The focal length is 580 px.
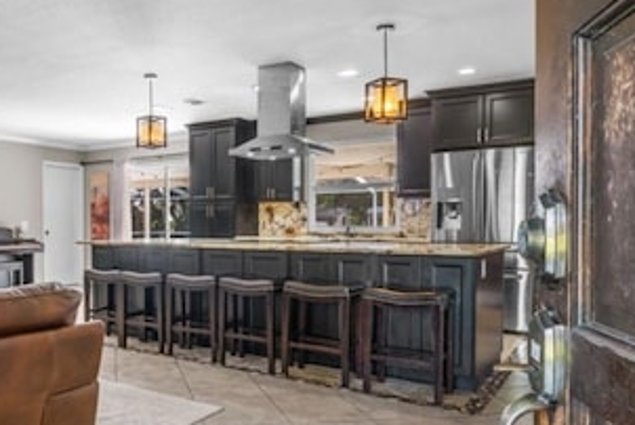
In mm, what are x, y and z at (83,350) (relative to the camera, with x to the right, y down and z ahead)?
(-936, 554, 2180)

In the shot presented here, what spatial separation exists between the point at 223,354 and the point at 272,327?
20.5 inches

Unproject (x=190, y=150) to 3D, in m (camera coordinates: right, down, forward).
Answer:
(-1.65, -0.79, 7.23)

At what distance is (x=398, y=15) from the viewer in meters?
3.86

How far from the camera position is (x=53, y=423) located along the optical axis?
2.09m

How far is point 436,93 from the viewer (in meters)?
6.23

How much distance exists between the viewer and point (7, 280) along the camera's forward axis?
22.8 feet

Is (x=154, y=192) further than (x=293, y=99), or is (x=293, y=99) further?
(x=154, y=192)

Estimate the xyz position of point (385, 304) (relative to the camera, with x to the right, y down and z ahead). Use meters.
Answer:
(0.39, 0.59, 3.99)

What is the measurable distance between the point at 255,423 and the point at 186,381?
0.95 meters

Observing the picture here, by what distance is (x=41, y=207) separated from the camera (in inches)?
317

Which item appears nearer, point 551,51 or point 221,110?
point 551,51

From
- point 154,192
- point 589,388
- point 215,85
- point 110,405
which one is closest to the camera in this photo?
point 589,388

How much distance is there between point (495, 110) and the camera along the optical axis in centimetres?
603

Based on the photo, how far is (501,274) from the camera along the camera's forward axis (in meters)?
4.91

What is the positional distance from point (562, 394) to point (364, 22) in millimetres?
3432

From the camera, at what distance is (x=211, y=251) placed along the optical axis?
487 centimetres

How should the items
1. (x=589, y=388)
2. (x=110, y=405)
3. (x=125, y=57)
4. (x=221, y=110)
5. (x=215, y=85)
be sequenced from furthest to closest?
(x=221, y=110)
(x=215, y=85)
(x=125, y=57)
(x=110, y=405)
(x=589, y=388)

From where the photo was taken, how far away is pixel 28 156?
7.86 metres

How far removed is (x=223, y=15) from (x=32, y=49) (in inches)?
60.2

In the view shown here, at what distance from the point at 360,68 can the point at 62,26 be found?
2.55 metres

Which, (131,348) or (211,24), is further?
(131,348)

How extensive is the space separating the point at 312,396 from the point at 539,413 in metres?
3.13
